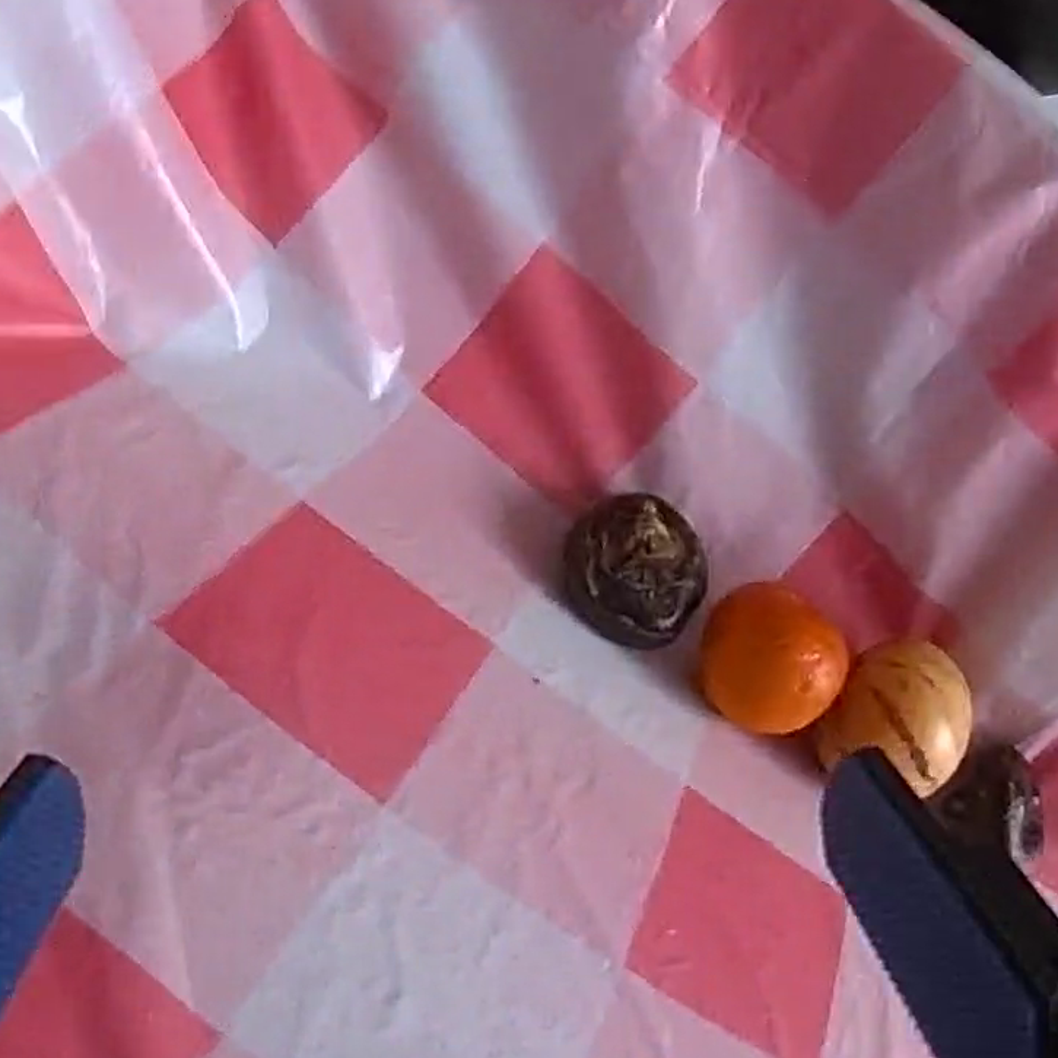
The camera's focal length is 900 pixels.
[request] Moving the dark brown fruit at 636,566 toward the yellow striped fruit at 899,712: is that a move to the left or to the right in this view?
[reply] right
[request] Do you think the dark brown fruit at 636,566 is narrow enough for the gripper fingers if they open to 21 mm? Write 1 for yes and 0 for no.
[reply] 0
